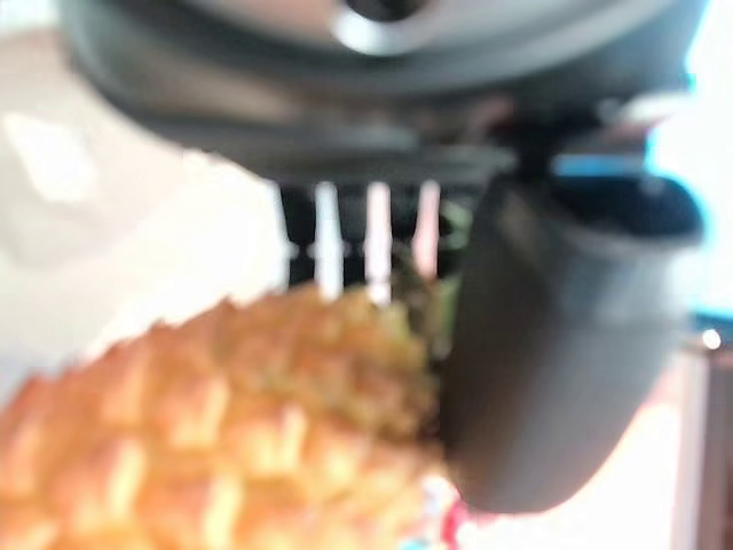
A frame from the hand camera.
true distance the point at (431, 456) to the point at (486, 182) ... 71mm
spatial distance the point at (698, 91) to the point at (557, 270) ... 42mm
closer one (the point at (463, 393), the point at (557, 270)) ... the point at (557, 270)
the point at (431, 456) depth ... 93mm
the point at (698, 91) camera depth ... 62mm
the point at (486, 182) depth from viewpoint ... 72mm
